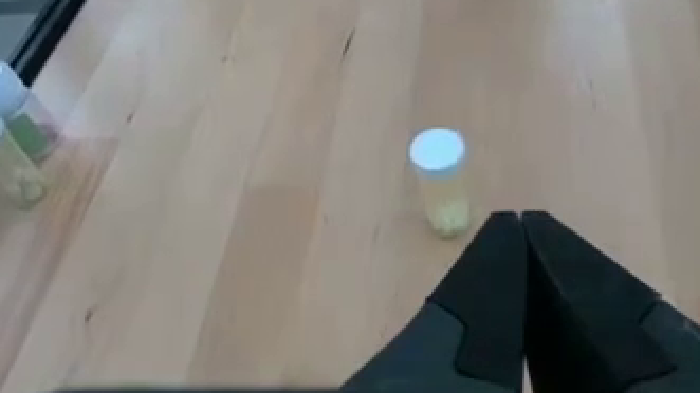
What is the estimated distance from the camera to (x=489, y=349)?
0.064 meters

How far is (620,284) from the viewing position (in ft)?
0.248

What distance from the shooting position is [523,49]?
0.445 metres

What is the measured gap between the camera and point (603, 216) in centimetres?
35.3

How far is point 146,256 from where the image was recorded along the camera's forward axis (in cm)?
40.7

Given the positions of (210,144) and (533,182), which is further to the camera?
(210,144)

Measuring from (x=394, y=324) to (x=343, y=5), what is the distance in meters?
0.269

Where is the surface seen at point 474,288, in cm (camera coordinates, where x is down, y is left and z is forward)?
(1.0, -1.4, 7.7)

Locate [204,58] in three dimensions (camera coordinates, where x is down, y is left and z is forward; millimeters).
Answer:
(-102, 104, 509)

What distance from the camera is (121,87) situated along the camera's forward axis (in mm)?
506

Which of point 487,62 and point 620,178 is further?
point 487,62

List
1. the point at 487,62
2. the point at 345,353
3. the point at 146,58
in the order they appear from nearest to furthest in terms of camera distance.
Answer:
1. the point at 345,353
2. the point at 487,62
3. the point at 146,58

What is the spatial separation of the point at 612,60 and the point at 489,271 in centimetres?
38.6

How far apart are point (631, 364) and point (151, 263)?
370 millimetres

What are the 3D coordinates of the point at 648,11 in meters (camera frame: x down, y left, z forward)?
(-0.129, -0.208, 0.442)

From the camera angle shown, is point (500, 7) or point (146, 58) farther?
point (146, 58)

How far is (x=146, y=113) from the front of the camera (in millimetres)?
484

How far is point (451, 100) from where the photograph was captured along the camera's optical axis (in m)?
0.430

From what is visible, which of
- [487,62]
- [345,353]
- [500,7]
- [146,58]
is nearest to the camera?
[345,353]

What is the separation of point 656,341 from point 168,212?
1.266 ft

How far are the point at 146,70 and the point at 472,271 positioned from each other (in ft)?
1.541

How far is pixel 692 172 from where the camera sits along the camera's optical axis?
0.356 metres

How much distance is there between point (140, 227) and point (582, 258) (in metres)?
0.370
